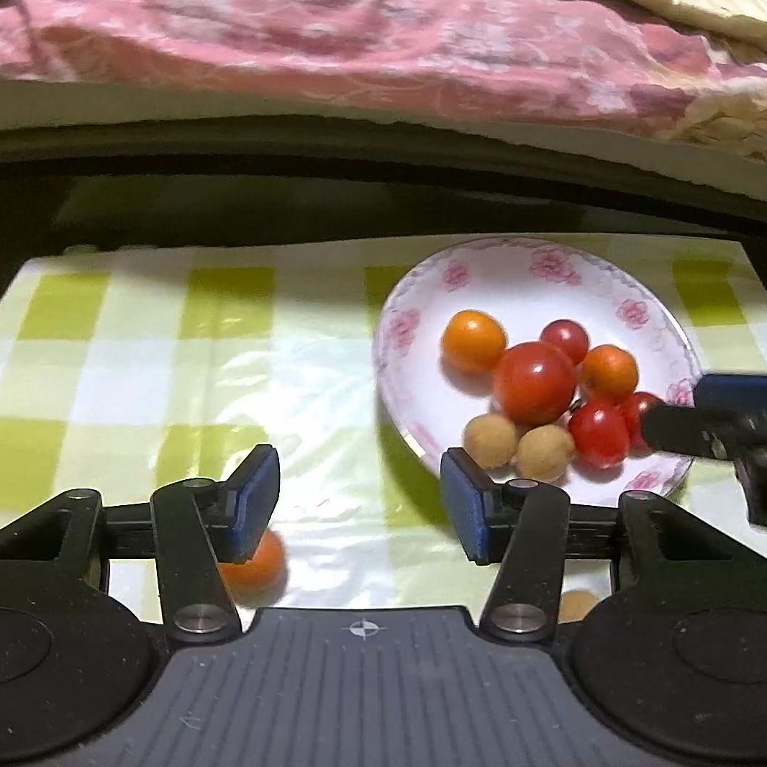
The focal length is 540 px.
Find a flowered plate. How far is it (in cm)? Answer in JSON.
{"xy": [530, 282], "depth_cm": 31.7}
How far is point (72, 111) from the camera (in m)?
0.288
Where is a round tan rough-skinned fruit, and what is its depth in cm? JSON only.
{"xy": [491, 434], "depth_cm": 23.8}
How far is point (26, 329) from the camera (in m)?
0.290
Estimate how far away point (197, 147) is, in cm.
31.6
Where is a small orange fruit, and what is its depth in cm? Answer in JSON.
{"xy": [474, 337], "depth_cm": 26.8}
